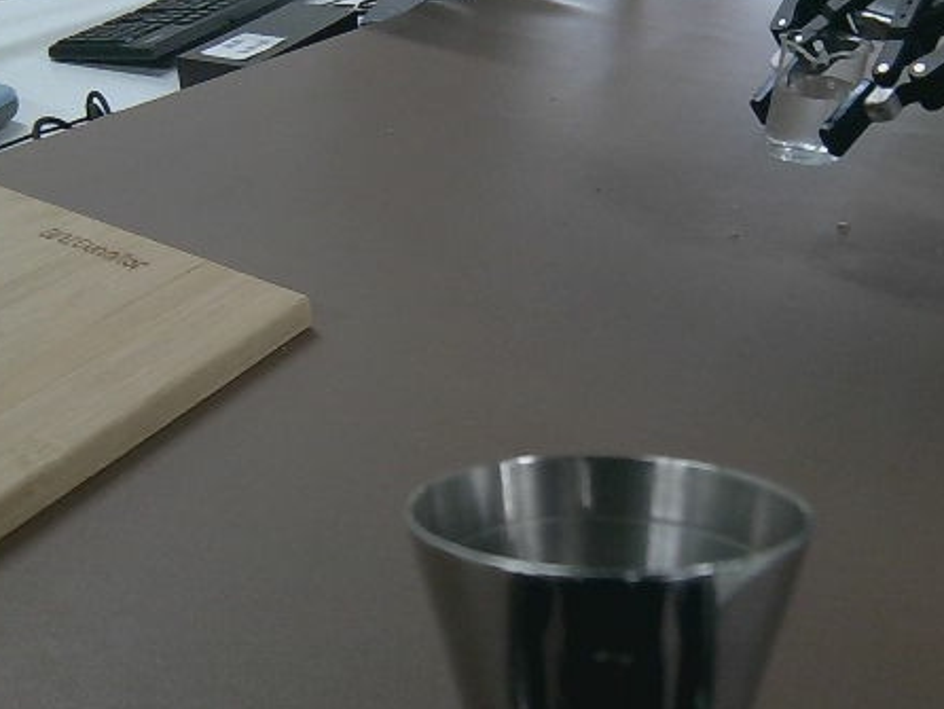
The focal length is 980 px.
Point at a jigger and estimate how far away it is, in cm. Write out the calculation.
Pixel: (608, 593)
Opposite edges: (445, 644), (771, 644)
Size in pixels = 771 - 445 = 326 px
Real size ≈ 4.3 cm
Depth = focal length · real size / size in pixels = 980 · 4.3 / 326 = 12.9 cm
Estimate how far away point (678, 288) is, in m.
0.52
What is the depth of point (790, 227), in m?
0.58
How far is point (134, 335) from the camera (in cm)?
42.7
